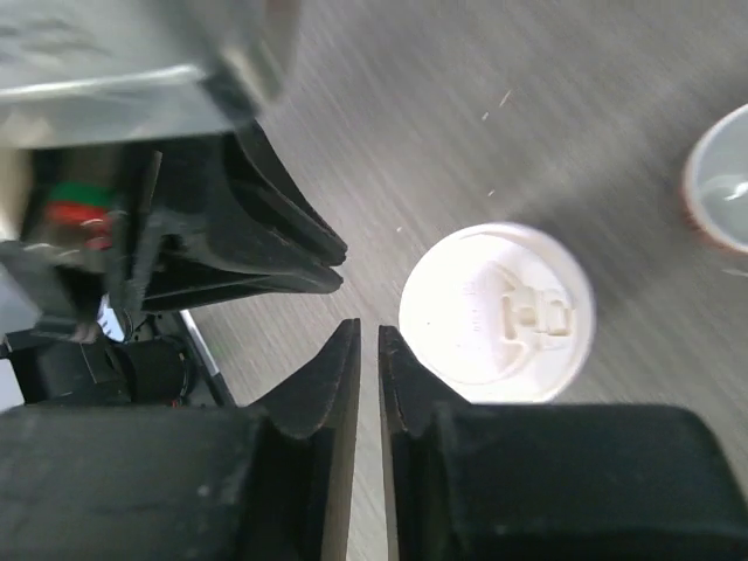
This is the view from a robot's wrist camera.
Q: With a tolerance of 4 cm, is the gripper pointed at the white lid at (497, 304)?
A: no
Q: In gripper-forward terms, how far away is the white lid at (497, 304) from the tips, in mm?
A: The approach-axis offset between the TCP and the white lid at (497, 304) is 41 mm.
